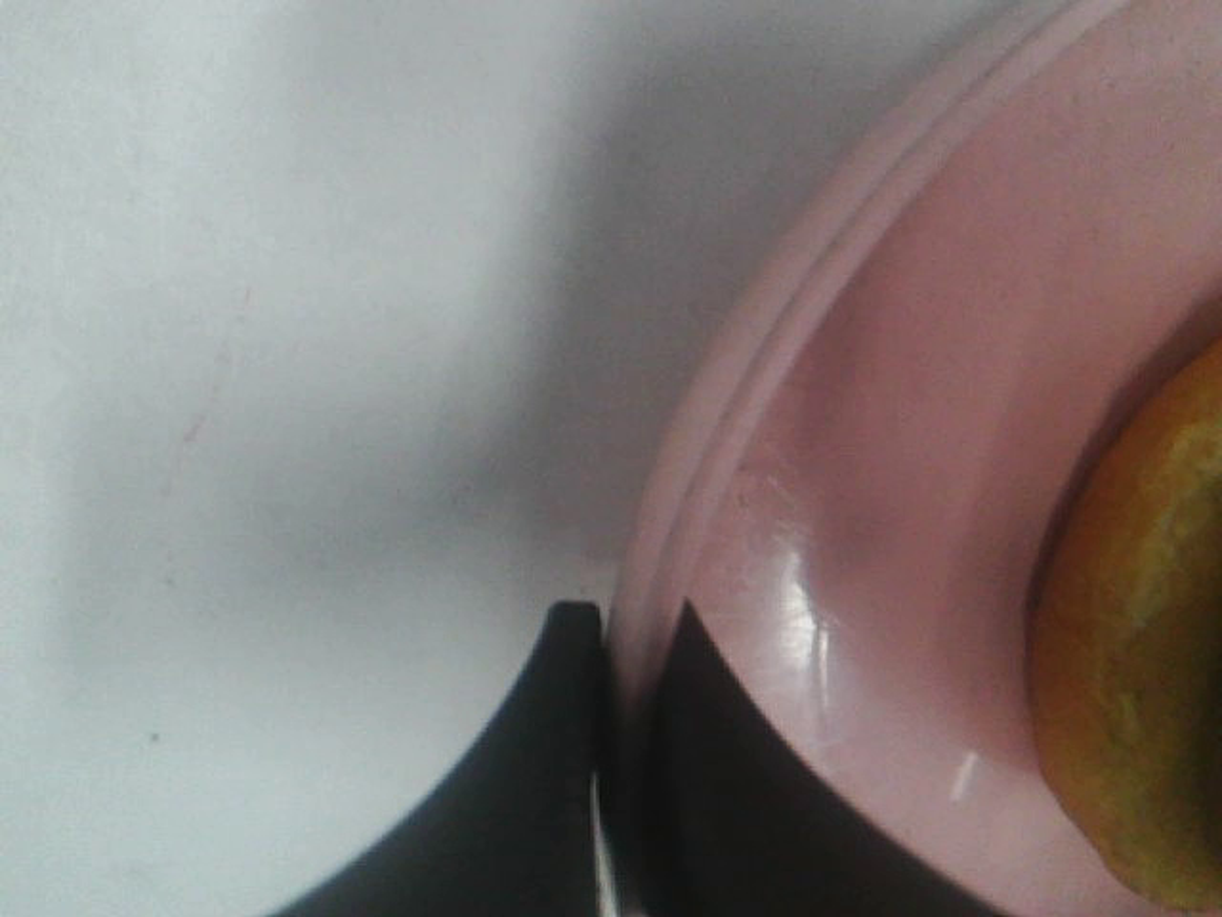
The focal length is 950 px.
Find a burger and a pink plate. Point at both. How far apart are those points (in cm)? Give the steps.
Burger: at (1146, 652), depth ~ 12.9 cm
Pink plate: at (898, 383), depth ~ 12.2 cm
Offset across the image ~ 5.0 cm
Depth offset = 12.9 - 12.2 = 0.7 cm
Total distance = sqrt(offset across the image**2 + depth offset**2) = sqrt(5.0**2 + 0.7**2) = 5.0 cm
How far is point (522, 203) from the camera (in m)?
0.13
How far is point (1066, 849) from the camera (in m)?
0.15
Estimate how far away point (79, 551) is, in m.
0.13
